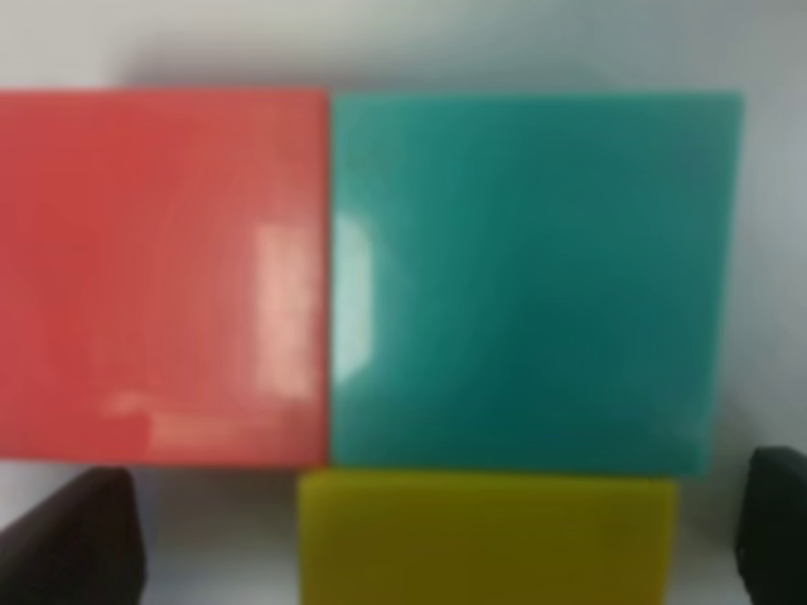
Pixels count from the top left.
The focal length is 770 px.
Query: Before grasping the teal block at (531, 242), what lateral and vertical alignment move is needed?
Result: 1.1 cm to the right; 4.7 cm up
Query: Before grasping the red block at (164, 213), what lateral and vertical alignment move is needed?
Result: 3.0 cm to the left; 5.0 cm up
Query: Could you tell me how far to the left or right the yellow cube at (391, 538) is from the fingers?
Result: 0.5 cm to the left
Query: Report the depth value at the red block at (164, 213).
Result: 8.7 cm
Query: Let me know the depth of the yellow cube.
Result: 9.2 cm
